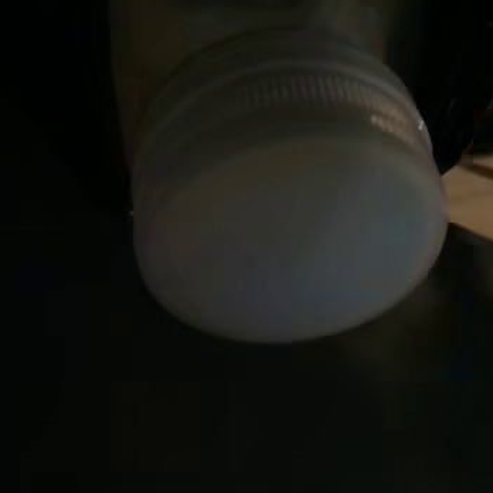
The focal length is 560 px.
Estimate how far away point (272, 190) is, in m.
0.06
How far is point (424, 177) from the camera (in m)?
0.06
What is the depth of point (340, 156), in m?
0.06
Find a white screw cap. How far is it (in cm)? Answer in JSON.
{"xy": [295, 211], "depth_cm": 6.3}
